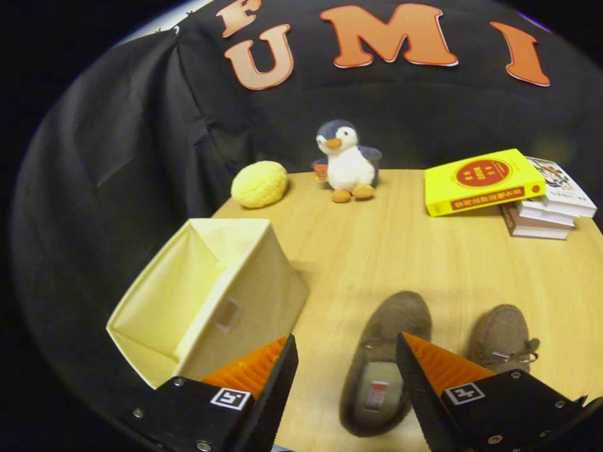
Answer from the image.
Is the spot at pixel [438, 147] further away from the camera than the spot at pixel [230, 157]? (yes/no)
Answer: No.
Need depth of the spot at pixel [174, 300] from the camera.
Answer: 356 millimeters.
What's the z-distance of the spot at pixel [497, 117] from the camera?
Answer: 412 millimeters.
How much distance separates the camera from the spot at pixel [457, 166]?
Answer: 454 millimeters.
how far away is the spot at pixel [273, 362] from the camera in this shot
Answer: 101 millimeters.
